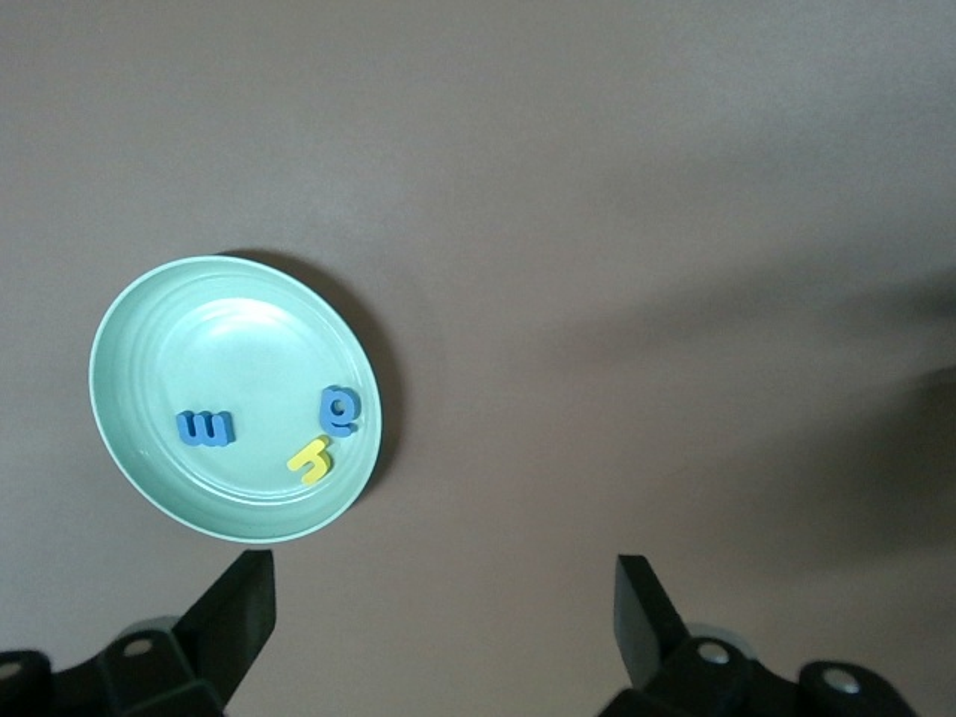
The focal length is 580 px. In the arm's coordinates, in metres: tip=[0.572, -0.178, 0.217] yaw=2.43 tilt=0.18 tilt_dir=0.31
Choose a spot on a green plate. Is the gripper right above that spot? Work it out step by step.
Green plate: pixel (226, 336)
Spot straight below the gripper: (499, 377)
Offset right in the image ≈ -0.182 m
Offset up in the image ≈ 0.028 m
Image right, in the arm's axes = (cos(yaw), sin(yaw)) = (cos(2.43), sin(2.43)) = (-0.757, 0.653)
Image up, in the arm's axes = (-sin(yaw), cos(yaw)) = (-0.653, -0.757)
Move = offset right * image right + offset up * image up = -0.182 * (-0.757, 0.653) + 0.028 * (-0.653, -0.757) = (0.119, -0.140) m
New position = tip + move = (0.572, -0.178) + (0.119, -0.140) = (0.691, -0.318) m
Length of the move = sqrt(0.119^2 + (-0.140)^2) = 0.184 m
Lined up (within 0.02 m)? 0.184 >= 0.02, so no
